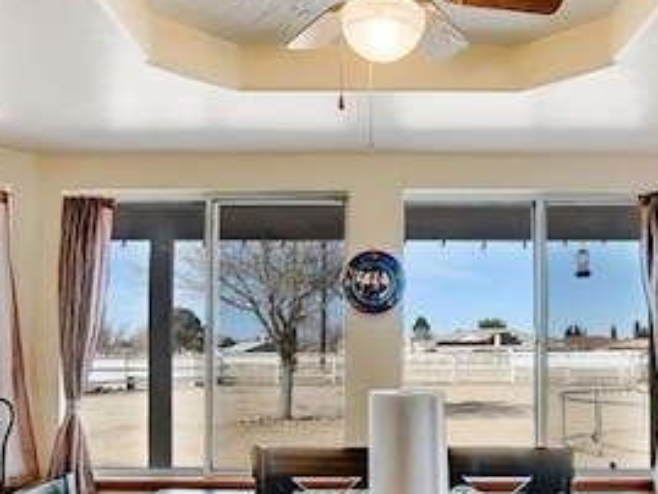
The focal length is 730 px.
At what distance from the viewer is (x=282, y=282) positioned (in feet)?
12.4

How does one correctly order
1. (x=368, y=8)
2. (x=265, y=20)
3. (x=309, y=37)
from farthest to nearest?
(x=265, y=20)
(x=309, y=37)
(x=368, y=8)

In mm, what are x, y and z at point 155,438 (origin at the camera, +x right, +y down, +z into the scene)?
(-894, 1006, 3738)

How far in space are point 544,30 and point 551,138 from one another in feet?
2.59

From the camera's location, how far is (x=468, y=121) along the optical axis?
3067 mm

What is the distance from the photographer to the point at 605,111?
290 cm

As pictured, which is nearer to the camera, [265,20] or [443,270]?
[265,20]

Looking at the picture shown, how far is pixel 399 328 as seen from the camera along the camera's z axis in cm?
354

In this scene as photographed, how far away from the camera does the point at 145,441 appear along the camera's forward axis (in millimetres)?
3737

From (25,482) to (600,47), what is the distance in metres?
3.12

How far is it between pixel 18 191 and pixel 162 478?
1566mm

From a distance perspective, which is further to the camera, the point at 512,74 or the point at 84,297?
the point at 84,297

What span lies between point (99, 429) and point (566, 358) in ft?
8.00

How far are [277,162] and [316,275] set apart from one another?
59 centimetres

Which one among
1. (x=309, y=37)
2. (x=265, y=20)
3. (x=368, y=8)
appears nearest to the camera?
(x=368, y=8)

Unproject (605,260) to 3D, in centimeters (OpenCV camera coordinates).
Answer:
(144, 8, 371)

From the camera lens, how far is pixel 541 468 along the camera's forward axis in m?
2.31

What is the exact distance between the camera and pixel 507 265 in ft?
12.3

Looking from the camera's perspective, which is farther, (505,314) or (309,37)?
(505,314)

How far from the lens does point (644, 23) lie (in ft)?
7.07

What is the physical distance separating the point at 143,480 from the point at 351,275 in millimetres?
1438

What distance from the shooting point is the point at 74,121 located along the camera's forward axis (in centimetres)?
319

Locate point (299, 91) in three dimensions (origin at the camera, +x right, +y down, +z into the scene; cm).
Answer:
(-10, -56, 280)
